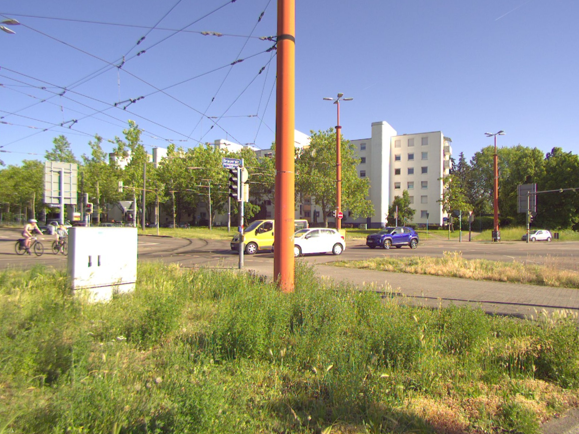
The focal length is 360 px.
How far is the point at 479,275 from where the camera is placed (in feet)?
33.8

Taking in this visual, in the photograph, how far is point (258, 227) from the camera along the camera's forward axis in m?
21.0

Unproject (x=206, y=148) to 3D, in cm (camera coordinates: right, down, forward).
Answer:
(-1243, -990, 5466)

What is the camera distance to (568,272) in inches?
373

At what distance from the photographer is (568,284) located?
29.3 feet

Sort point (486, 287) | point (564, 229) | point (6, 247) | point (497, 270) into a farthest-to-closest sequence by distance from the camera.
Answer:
point (564, 229) → point (6, 247) → point (497, 270) → point (486, 287)

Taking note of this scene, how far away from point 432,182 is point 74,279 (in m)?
70.2

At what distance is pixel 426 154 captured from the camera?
6943 cm

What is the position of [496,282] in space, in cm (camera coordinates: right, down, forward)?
(534, 162, 902)

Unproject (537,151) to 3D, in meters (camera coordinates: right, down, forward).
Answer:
(52.32, -13.26, 73.59)

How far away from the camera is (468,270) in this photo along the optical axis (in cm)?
1074

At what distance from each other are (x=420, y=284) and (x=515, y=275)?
11.4 feet

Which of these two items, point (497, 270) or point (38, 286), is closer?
point (38, 286)

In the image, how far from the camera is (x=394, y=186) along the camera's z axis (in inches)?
2855

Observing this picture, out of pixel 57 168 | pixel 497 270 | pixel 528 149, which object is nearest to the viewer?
pixel 497 270

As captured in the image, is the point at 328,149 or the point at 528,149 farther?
the point at 528,149

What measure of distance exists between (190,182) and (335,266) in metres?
62.4

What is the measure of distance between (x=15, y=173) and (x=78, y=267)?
7134cm

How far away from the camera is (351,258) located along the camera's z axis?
14243 millimetres

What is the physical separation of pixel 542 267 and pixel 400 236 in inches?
610

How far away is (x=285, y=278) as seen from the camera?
24.7 feet

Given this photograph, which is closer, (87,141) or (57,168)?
(57,168)

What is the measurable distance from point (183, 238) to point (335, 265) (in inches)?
973
